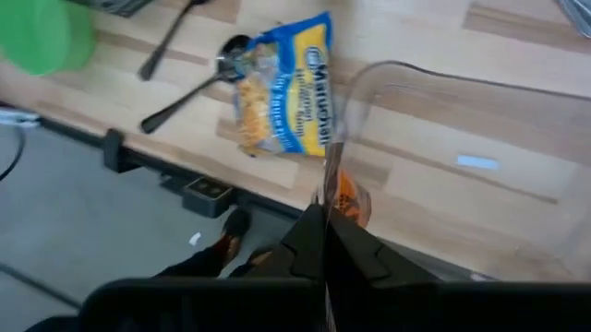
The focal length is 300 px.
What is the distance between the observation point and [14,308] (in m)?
1.865

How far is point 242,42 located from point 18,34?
318 mm

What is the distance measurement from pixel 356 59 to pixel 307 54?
0.064 metres

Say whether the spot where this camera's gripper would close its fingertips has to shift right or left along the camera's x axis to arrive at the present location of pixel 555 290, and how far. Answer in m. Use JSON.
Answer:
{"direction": "right", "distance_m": 0.020}

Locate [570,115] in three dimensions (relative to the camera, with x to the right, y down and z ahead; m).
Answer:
(0.253, -0.049, 0.275)

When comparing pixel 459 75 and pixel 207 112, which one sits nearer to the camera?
pixel 459 75

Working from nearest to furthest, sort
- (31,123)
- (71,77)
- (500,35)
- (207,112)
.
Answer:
(500,35) < (207,112) < (71,77) < (31,123)

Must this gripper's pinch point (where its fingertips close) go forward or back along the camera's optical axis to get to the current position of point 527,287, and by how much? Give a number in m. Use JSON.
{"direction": "back", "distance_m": 0.074}

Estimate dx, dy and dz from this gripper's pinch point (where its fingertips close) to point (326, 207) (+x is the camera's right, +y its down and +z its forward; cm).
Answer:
(0.0, -0.5, -0.8)

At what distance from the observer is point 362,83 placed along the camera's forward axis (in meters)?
0.317

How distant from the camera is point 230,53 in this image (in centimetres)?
32.2

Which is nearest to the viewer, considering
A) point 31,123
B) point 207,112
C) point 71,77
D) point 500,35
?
point 500,35

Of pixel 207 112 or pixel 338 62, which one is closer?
pixel 338 62

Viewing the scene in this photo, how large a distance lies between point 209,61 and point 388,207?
0.271 meters

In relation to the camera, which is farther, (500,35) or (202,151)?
(202,151)

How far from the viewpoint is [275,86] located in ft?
0.975

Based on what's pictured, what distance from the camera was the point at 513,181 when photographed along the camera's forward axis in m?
0.299

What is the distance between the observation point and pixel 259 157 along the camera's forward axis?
0.367 m

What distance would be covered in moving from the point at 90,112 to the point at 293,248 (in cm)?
46.6

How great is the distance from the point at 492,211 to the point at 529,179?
4.6 cm

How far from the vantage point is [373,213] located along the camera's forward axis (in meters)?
0.346

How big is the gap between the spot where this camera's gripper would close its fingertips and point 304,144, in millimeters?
205

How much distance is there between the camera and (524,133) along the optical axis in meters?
0.287

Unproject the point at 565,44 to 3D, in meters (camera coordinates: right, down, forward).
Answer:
(0.238, -0.109, 0.264)

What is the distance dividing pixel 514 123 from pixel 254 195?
29.2 cm

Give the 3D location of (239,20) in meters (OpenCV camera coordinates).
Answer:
(-0.064, -0.166, 0.336)

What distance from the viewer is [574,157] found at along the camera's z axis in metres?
0.281
